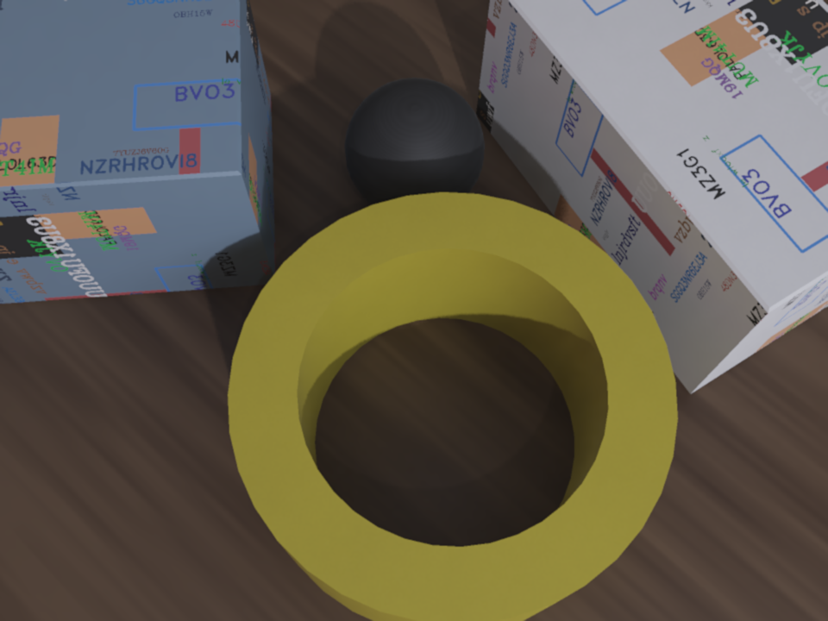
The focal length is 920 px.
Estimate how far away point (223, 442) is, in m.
0.267
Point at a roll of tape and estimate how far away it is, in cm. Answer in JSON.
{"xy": [498, 290], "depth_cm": 25.6}
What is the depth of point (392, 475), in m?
0.263
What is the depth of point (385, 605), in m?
0.204
